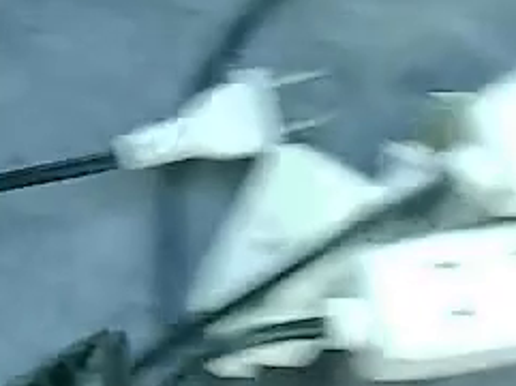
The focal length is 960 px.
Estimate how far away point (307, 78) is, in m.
0.26
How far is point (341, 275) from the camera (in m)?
0.23
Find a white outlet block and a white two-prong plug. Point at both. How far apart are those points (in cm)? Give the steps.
White outlet block: at (298, 196), depth ~ 23.5 cm
White two-prong plug: at (232, 121), depth ~ 25.1 cm
Difference in the image plane ~ 2.5 cm
Depth difference = 25.1 - 23.5 = 1.6 cm
Distance = sqrt(difference in the image plane**2 + depth difference**2) = sqrt(2.5**2 + 1.6**2) = 3.0 cm
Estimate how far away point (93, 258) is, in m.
0.27
